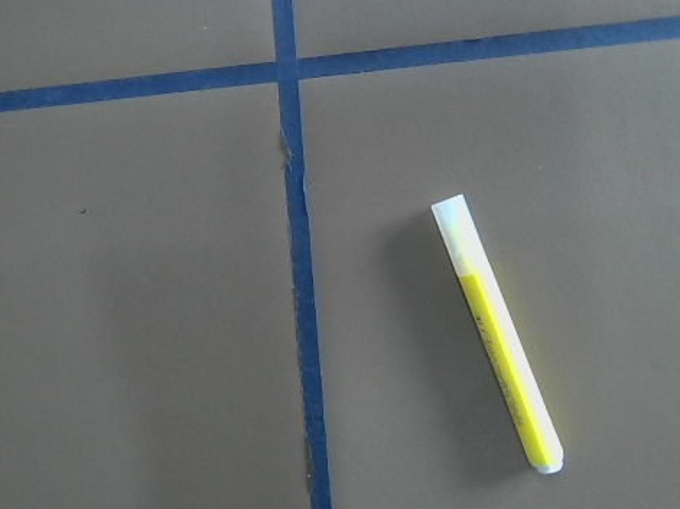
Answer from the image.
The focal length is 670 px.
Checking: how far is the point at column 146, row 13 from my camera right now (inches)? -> roughly 12.8 in
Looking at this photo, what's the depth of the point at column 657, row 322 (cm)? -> roughly 31.5 cm
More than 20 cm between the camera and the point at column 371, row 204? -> yes
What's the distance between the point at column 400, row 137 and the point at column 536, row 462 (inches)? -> roughly 6.4 in
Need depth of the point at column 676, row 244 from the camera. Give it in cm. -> roughly 31.3 cm
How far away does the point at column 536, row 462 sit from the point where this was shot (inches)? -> roughly 12.4 in
